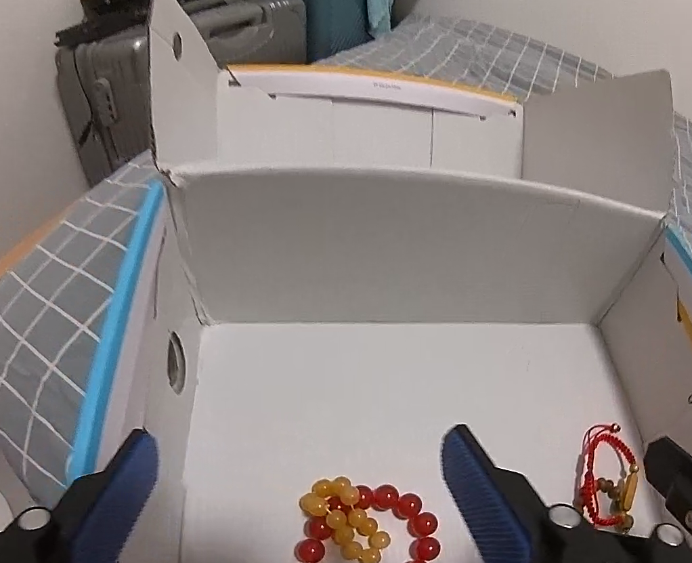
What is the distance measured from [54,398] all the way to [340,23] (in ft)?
3.05

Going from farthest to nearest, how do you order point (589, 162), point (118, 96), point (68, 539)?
point (118, 96) > point (589, 162) > point (68, 539)

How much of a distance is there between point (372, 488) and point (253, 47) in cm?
71.8

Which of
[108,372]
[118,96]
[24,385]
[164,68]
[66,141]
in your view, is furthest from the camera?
[66,141]

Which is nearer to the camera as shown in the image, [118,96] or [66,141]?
[118,96]

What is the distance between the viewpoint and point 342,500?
18.9 cm

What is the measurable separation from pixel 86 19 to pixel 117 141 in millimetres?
300

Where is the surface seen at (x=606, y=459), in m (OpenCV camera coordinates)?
(0.189, 0.117, 0.233)

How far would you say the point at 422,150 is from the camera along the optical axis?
0.43 metres

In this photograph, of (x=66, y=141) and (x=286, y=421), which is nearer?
(x=286, y=421)

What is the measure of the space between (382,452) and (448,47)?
0.94 m

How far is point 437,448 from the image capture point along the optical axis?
231mm

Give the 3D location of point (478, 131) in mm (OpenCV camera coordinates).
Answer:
(152, -172, 437)

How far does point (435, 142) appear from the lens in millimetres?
433

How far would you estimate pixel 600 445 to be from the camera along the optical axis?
240 millimetres

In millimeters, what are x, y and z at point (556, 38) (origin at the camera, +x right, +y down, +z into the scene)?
(608, -695, 922)

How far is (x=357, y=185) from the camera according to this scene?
209 millimetres

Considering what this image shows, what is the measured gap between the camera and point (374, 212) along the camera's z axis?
0.22 metres

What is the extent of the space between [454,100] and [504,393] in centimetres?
31.9

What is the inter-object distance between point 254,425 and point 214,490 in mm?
46

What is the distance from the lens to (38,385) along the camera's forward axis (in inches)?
8.79

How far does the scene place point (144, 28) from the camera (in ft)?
1.66

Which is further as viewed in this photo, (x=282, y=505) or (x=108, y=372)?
(x=282, y=505)
